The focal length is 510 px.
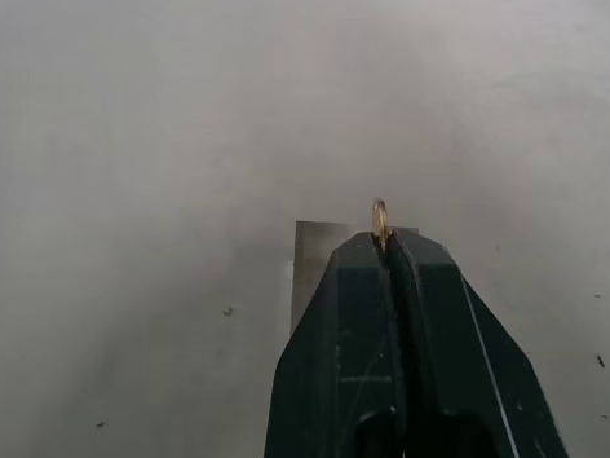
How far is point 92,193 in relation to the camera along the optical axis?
5.40 inches

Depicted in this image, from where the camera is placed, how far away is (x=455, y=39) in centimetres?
19.2

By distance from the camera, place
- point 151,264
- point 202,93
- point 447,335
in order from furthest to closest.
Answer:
point 202,93, point 151,264, point 447,335

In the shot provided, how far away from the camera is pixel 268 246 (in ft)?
0.428

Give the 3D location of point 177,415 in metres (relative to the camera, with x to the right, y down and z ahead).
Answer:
(-0.025, 0.038, 0.104)

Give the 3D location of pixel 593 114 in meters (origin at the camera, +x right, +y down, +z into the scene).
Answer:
(0.102, -0.041, 0.173)

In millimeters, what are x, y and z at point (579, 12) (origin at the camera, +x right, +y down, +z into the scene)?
(121, -95, 213)

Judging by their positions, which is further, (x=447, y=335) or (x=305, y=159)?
(x=305, y=159)

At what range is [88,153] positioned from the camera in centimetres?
14.5

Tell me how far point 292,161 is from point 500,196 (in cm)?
6.2

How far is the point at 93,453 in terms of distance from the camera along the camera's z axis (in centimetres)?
10.0

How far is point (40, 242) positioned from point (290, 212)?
6.2 centimetres

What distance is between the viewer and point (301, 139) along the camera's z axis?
15.4cm

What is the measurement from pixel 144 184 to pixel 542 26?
171 millimetres

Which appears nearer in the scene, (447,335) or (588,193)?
(447,335)

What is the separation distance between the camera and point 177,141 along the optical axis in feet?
0.492

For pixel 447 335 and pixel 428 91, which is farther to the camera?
pixel 428 91

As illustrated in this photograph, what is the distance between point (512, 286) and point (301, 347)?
3.15 inches

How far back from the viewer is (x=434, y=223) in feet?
0.453

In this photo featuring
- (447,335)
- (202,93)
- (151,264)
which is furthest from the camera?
(202,93)

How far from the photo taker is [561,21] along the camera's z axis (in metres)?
0.207

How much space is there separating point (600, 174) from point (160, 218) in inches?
5.23

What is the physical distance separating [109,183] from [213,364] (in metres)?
0.060
